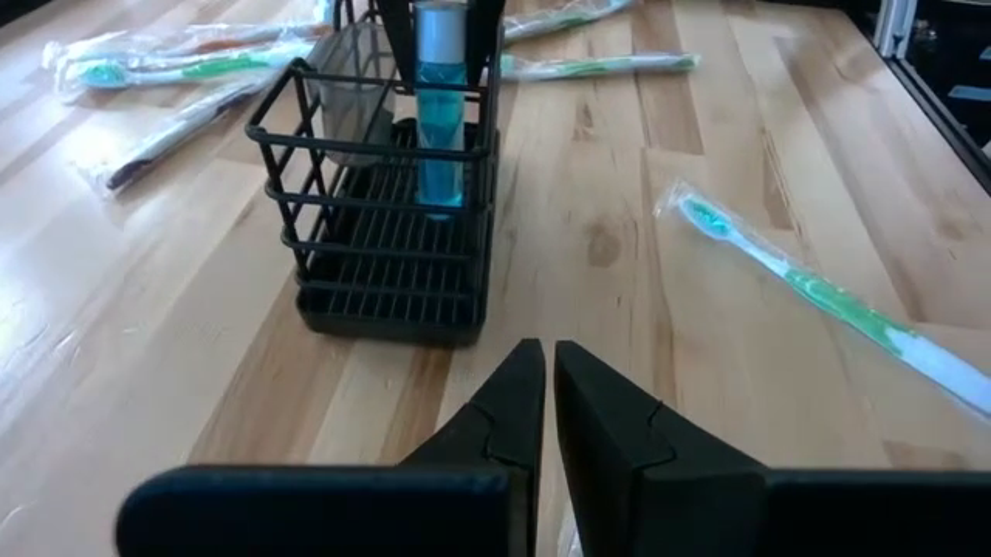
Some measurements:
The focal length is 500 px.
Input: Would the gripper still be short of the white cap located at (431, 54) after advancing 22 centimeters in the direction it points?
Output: no
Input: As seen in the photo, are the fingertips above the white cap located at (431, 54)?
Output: no
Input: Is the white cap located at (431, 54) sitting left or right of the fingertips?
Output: left
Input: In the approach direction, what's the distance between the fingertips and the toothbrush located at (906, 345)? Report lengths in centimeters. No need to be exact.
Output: 11 centimeters
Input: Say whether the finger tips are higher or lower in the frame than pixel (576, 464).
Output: higher
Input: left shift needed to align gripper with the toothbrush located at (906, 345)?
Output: no
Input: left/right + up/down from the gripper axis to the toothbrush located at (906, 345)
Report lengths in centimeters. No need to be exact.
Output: 18 centimeters to the right / 5 centimeters down
